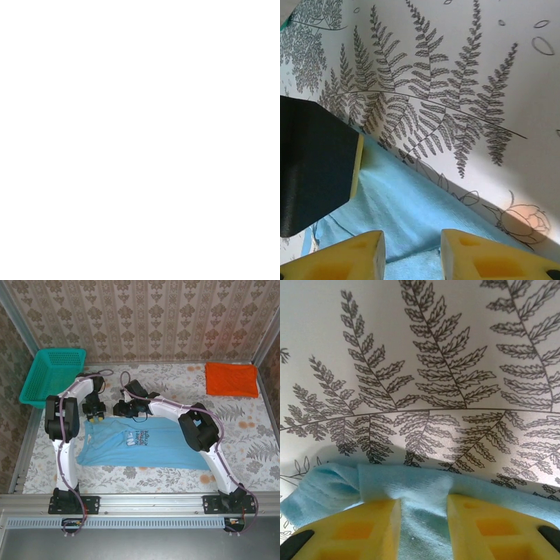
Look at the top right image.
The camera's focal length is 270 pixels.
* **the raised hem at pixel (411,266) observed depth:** 5.8 inches.
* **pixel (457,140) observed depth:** 5.0 inches.
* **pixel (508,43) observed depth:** 4.3 inches.
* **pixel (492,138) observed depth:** 4.5 inches.
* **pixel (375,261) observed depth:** 2.8 inches.
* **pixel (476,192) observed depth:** 4.8 inches.
